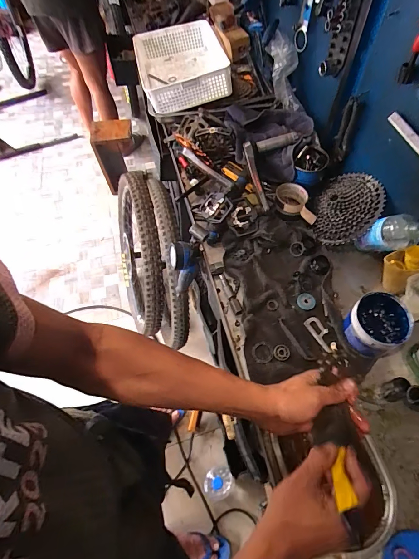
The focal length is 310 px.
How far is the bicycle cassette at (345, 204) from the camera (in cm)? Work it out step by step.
Opposite edges: (316, 209), (384, 209)
Real size ≈ 16.1 cm
Size in pixels = 384 - 316 = 68 px
Depth = focal length · real size / size in pixels = 310 · 16.1 / 68 = 73.4 cm
